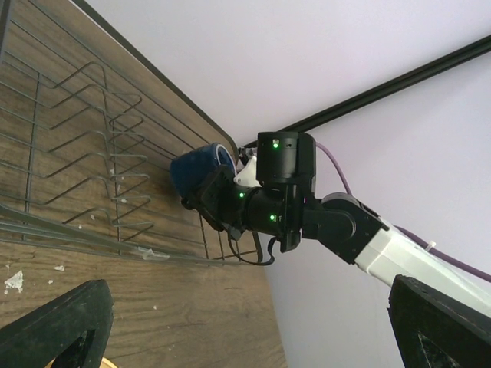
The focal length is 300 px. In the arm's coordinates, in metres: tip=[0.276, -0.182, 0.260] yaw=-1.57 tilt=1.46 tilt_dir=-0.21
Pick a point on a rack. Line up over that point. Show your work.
Rack: at (90, 143)
Going straight down, the gripper lands: left of the picture
Offset right in the picture ≈ 0.006 m
Offset up in the picture ≈ 0.302 m
Picture right, in the arm's axes = (cos(yaw), sin(yaw)) = (cos(-1.57), sin(-1.57)) = (0.001, -1.000)
Picture up, in the arm's axes = (-sin(yaw), cos(yaw)) = (1.000, 0.001)
Move = offset right × picture right + offset up × picture up = 0.006 × (0.001, -1.000) + 0.302 × (1.000, 0.001) = (0.302, -0.006) m
New position = tip + move = (0.276, -0.182) + (0.302, -0.006) = (0.578, -0.188) m
Length of the move = √(0.302² + (-0.006)²) = 0.302 m
Lined up to begin with (within 0.02 m)? 0.302 ≥ 0.02, so no
